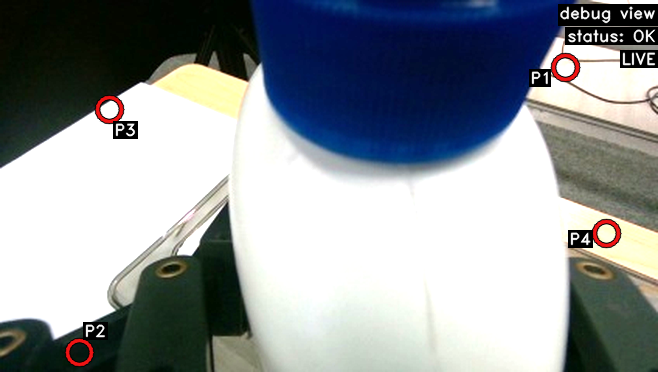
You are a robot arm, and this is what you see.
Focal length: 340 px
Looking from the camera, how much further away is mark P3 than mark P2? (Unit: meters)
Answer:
0.314 m.
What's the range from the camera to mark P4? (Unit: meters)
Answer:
0.297 m.
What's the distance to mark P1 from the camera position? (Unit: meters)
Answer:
1.589 m.
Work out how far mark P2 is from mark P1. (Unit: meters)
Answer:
2.019 m.
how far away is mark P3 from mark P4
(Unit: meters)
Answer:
0.520 m.
